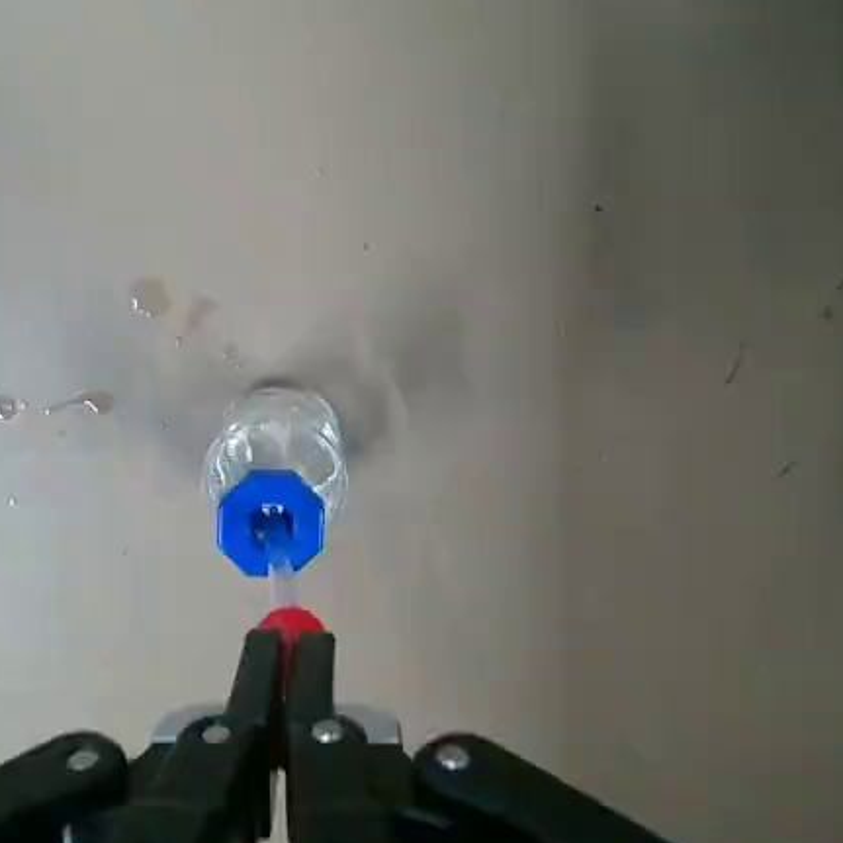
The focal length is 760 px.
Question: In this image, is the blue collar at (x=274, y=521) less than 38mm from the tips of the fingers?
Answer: no

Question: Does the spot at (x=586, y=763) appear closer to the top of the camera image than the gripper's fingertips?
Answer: no

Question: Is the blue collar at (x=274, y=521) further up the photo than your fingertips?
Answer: yes

